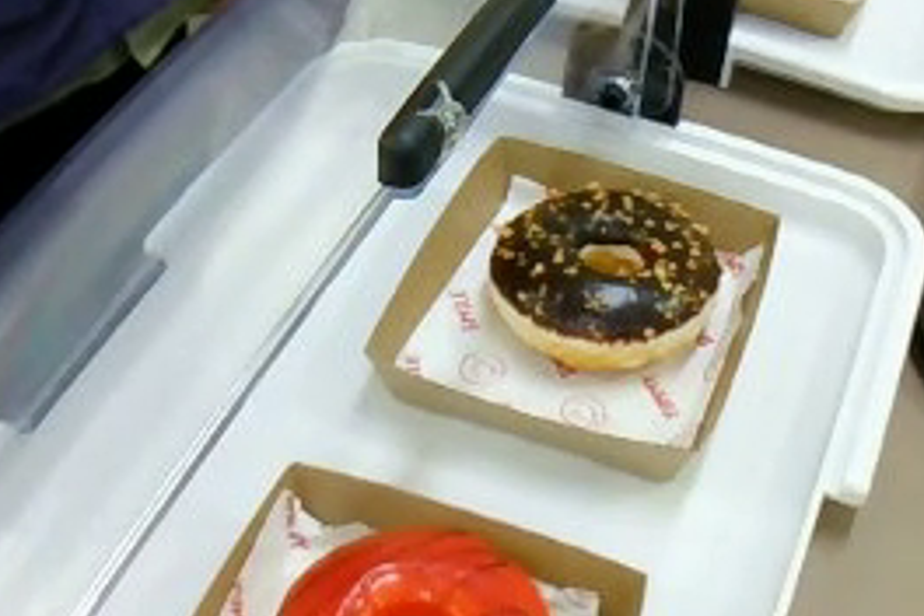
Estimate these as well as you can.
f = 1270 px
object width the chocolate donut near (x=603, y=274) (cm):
9
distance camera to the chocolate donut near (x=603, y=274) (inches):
20
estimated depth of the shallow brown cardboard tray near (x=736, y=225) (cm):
54
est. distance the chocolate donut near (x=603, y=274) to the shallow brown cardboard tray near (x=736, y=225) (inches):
3
